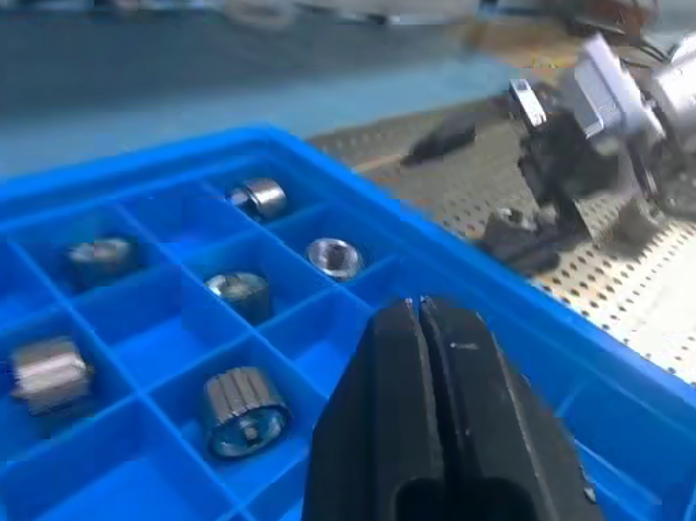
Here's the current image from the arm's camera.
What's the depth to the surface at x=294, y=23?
0.656 metres

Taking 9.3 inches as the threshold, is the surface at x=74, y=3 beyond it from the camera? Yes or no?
Yes

